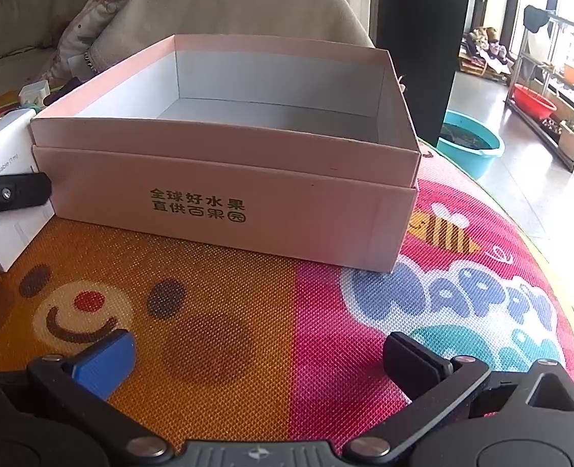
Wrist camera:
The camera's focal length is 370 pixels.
(1) Measure how far the teal basin at x=472, y=139 and the pink box at x=233, y=187 are from each other. In centimeters, please. Leave out the unit.
Solution: 149
(2) Tell me by how much the teal basin at x=472, y=139 is farther from the camera than the colourful play mat at x=202, y=310. In centimeters, please. Leave out the unit.
Solution: 122
(3) Is the point at x=220, y=345 further away from the camera than the point at x=564, y=180? (Y/N)
Solution: N
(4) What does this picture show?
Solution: A robot gripper is facing an open, empty-looking pink box on a brightly patterned mat in an indoor room.
(5) Say the depth of the point at x=304, y=330. In centimeters, please. Leave out the unit.
Solution: 16
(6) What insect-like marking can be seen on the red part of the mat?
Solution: There is a cartoon bee with yellow and dark stripes.
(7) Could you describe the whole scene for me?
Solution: An open pink box with a pale interior sits on a colourful surface decorated with cartoon designs, with two dark gripper fingers reaching in from the bottom of the view. A white object with a black part is at the left edge. Behind are a light-coloured cushioned seat, a blue-green basin on a grey floor and a rack holding various things.
